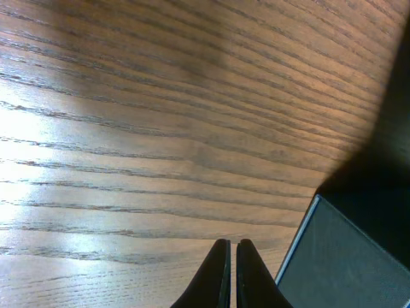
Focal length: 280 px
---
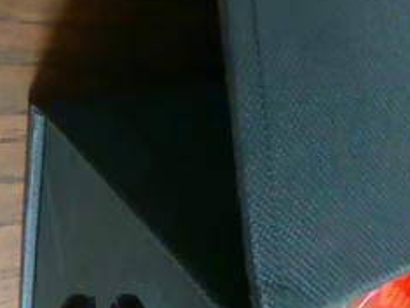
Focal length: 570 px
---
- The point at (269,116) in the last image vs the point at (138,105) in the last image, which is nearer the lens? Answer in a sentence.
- Looking at the point at (269,116) in the last image and the point at (138,105) in the last image, the camera sits closer to the point at (269,116) in the last image.
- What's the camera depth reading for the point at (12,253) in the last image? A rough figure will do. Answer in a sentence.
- Seen from the camera, the point at (12,253) in the last image lies at a depth of 6 inches.
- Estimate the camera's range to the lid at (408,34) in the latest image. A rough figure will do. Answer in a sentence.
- The lid at (408,34) in the latest image sits 4 inches from the camera.
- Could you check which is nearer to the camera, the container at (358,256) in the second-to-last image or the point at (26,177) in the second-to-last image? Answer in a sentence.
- Weighing the container at (358,256) in the second-to-last image against the point at (26,177) in the second-to-last image for camera distance, the nearer is the point at (26,177) in the second-to-last image.
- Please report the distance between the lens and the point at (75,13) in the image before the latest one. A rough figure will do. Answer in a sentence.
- The camera is separated from the point at (75,13) in the image before the latest one by 4 inches.
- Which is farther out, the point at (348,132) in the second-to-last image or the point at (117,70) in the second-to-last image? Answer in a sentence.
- Of the point at (348,132) in the second-to-last image and the point at (117,70) in the second-to-last image, the more remote from the camera is the point at (348,132) in the second-to-last image.
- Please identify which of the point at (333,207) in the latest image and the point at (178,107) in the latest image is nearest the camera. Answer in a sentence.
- Of the point at (333,207) in the latest image and the point at (178,107) in the latest image, the one in front from the camera's view is the point at (333,207) in the latest image.
